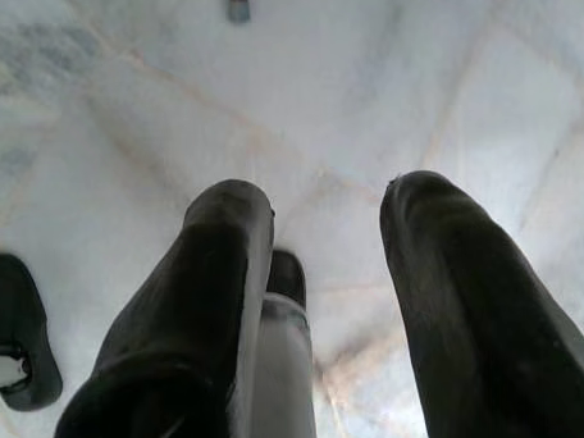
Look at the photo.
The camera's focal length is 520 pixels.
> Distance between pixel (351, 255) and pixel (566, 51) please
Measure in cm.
37.4
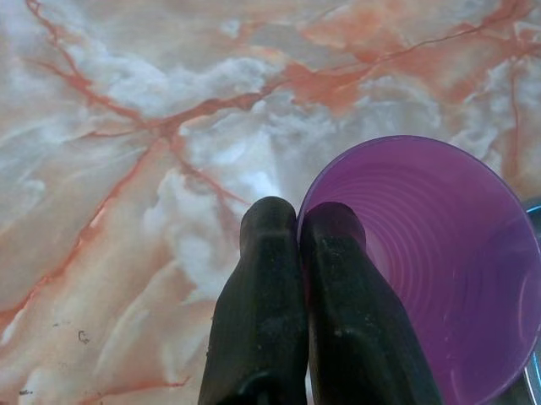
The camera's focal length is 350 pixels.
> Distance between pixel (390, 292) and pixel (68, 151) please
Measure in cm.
23.0
